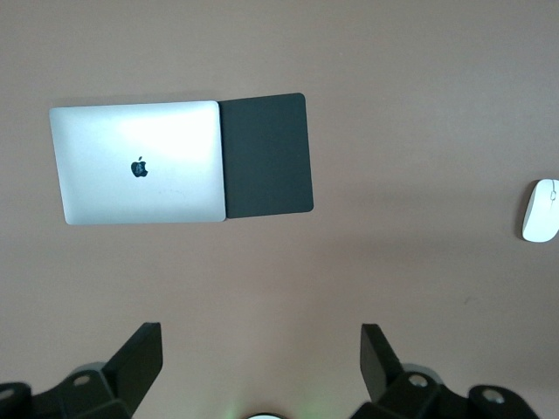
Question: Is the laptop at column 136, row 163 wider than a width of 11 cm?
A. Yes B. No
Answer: A

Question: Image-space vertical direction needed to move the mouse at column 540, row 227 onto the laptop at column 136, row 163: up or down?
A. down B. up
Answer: B

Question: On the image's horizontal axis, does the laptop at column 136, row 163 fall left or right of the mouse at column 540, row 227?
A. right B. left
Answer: B

